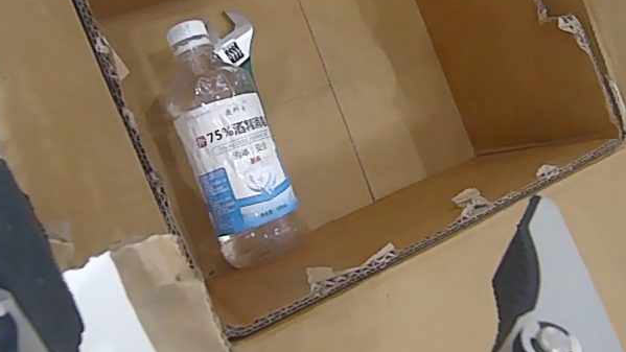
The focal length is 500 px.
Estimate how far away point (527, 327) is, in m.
0.086
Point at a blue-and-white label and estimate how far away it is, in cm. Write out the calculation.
Pixel: (230, 143)
Opposite edges: (214, 102), (259, 225)
Span in pixels = sqrt((259 - 214)^2 + (225 - 102)^2) = 131 px
True span ≈ 9.1 cm
Distance = focal length * true span / span in pixels = 500 * 9.1 / 131 = 34.7 cm
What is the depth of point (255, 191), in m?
0.350
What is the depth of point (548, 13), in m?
0.344
